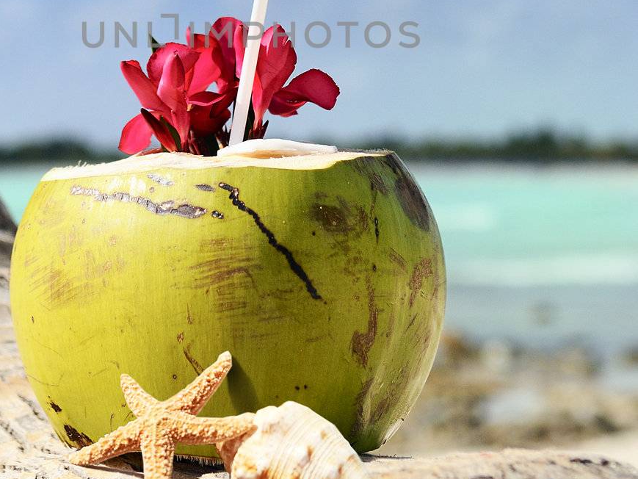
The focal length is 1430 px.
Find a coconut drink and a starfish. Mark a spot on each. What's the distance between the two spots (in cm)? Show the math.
Coconut drink: at (228, 250), depth ≈ 52.7 cm
Starfish: at (168, 426), depth ≈ 51.9 cm
Offset across the image ≈ 6.6 cm
Depth offset = 52.7 - 51.9 = 0.8 cm
Straight-line distance = √(offset across the image² + depth offset²) = √(6.6² + 0.8²) = 6.6 cm
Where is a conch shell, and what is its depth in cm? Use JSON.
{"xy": [305, 469], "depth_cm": 48.1}
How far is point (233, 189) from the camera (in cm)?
53.5
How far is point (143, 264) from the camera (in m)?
0.531
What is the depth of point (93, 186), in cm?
55.4
